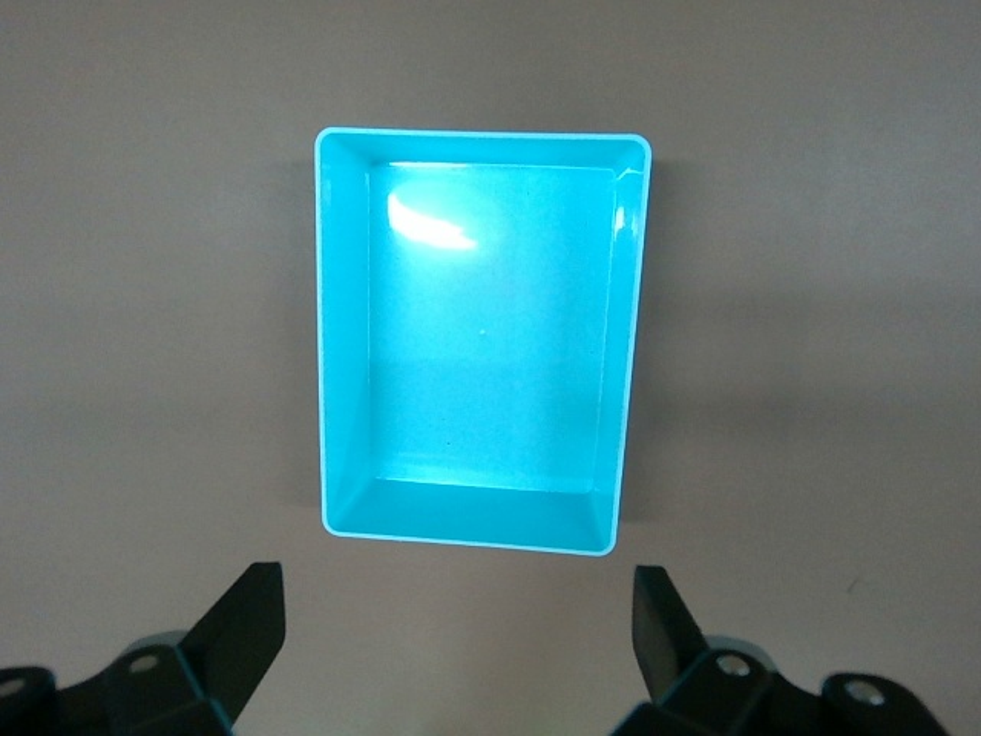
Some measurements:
fingertips—the container near 479,253 distance (cm)?
Answer:
40.8 cm
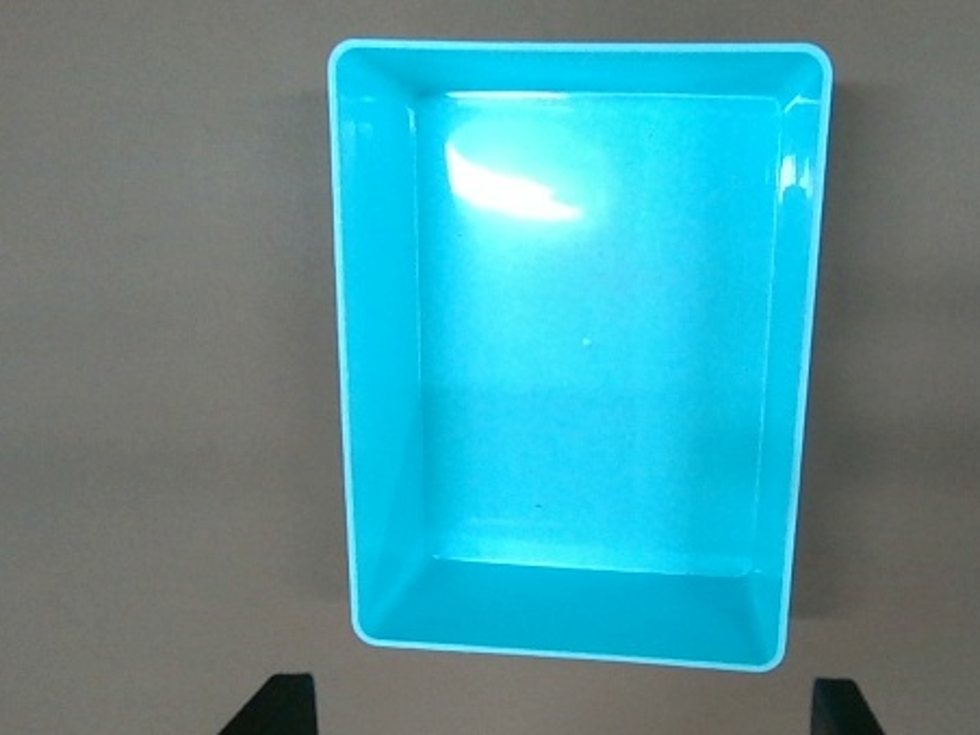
fingertips—the container near 577,226 distance (cm)?
Answer:
38.8 cm
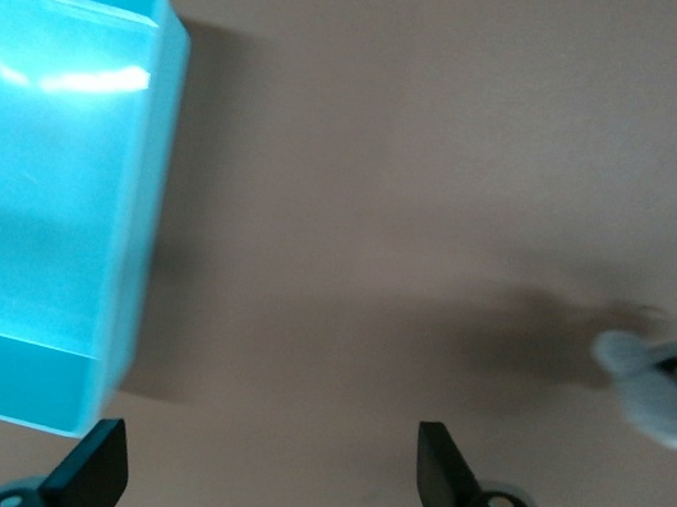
fingertips—the plush toy near 661,381 distance (cm)?
Answer:
32.6 cm
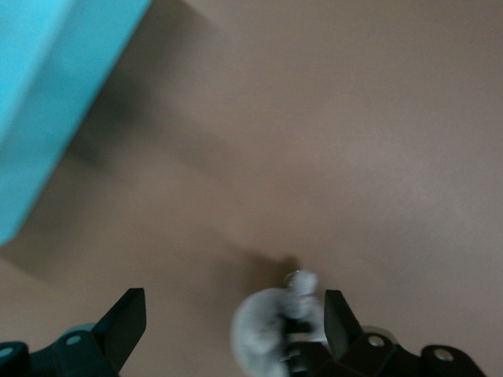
fingertips—the small grey-and-white plush animal toy near 254,345 distance (cm)?
Answer:
15.0 cm
